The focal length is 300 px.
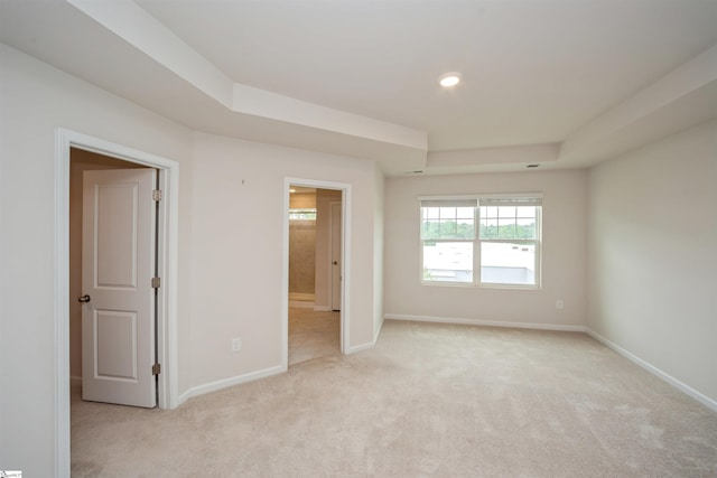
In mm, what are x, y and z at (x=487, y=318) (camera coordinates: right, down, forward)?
(2119, 1302, 4977)

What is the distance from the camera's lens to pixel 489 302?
4.97m

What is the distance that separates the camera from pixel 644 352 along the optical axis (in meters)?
3.40

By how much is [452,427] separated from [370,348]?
1.74 metres

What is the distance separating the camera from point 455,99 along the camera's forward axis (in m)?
2.63

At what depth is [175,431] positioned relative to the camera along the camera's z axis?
2.27 metres

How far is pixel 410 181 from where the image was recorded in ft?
17.1

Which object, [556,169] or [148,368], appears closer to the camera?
[148,368]

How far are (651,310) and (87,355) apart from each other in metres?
5.59

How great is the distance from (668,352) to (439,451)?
2798 mm

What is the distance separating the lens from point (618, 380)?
311 cm

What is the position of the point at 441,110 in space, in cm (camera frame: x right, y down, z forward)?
(79, -122, 288)

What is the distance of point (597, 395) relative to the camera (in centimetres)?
280

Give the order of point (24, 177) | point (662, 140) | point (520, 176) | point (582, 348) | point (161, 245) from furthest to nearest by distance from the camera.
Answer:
point (520, 176), point (582, 348), point (662, 140), point (161, 245), point (24, 177)

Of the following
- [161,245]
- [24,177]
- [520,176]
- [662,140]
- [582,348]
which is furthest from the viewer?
[520,176]

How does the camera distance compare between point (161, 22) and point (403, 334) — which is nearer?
point (161, 22)

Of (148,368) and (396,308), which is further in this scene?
(396,308)

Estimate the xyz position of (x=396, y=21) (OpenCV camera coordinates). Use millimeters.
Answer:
(207, -1196, 1673)

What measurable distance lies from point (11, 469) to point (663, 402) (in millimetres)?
4559

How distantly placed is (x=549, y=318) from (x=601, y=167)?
2.34 metres

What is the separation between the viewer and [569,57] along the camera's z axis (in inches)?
79.0

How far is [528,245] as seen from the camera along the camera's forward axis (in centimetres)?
488

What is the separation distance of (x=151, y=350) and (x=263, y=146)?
2134 millimetres
